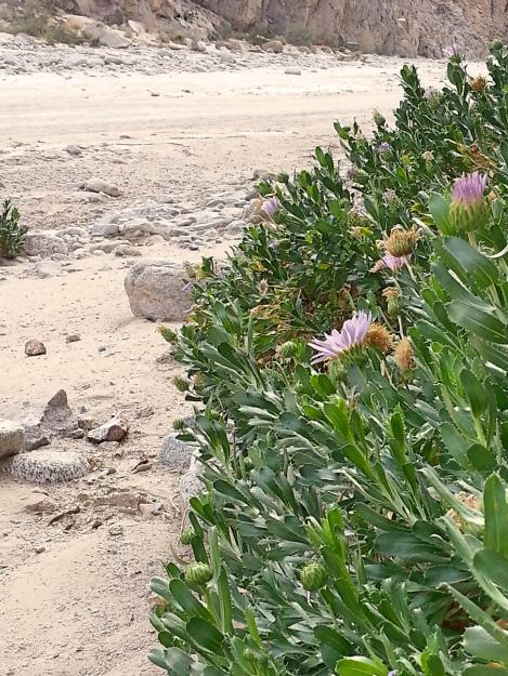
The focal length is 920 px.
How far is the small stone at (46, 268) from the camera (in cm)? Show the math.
Endpoints: (33, 270), (61, 266)
Physical size ≈ 17.3 cm
Size in the image = sqrt((61 - 33)^2 + (270 - 266)^2) = 28 px
Depth = focal length * physical size / size in the image = 920 * 17.3 / 28 = 568.4 cm
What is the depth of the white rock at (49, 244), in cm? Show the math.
Endpoints: (24, 245), (68, 245)
Physical size ≈ 29.2 cm
Size in the image = 68 - 24 = 44 px
Depth = focal length * physical size / size in the image = 920 * 29.2 / 44 = 610.5 cm
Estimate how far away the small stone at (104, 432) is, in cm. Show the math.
Endpoints: (90, 442), (125, 422)
Physical size ≈ 14.8 cm
Size in the image = sqrt((125 - 90)^2 + (442 - 422)^2) = 40 px
Depth = focal length * physical size / size in the image = 920 * 14.8 / 40 = 340.4 cm
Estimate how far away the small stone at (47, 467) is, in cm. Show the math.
Endpoints: (4, 467), (90, 467)
Physical size ≈ 29.2 cm
Size in the image = 90 - 4 = 86 px
Depth = focal length * physical size / size in the image = 920 * 29.2 / 86 = 312.4 cm
